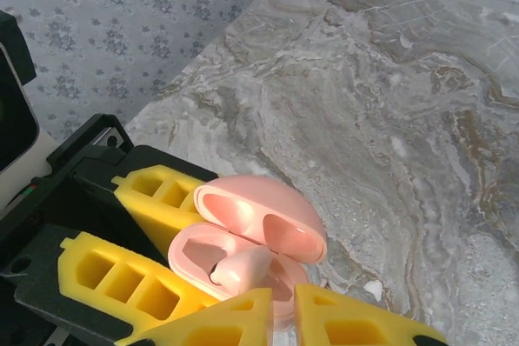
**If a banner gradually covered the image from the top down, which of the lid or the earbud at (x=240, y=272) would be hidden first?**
the lid

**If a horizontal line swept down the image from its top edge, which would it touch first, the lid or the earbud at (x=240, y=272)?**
the lid

